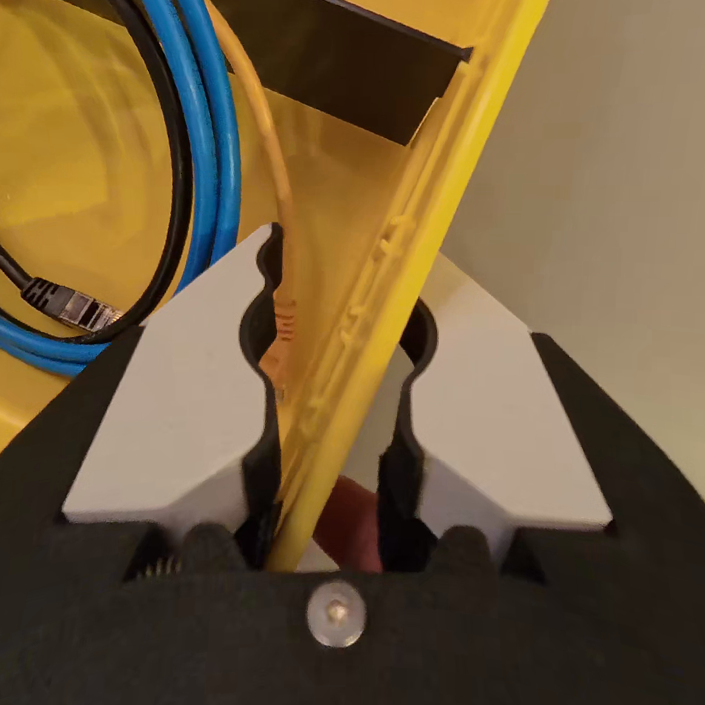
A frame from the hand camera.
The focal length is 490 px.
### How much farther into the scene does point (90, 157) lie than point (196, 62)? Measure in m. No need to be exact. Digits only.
0.06

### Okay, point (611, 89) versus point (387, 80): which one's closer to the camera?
point (387, 80)

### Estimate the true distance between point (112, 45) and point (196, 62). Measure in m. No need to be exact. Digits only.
0.09

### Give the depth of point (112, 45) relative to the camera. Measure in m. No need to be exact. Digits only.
0.17

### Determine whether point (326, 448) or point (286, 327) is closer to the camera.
point (326, 448)

